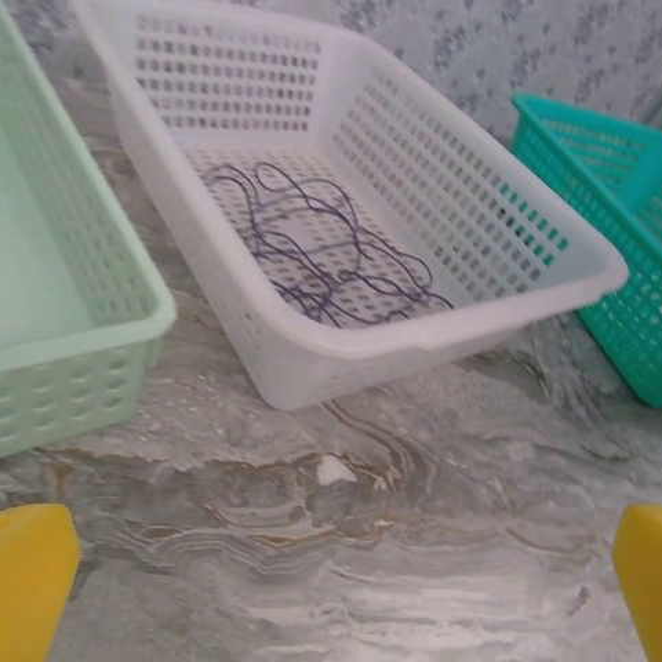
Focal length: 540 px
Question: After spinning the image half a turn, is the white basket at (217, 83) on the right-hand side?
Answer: Yes.

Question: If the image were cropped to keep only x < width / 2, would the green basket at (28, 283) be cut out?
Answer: No.

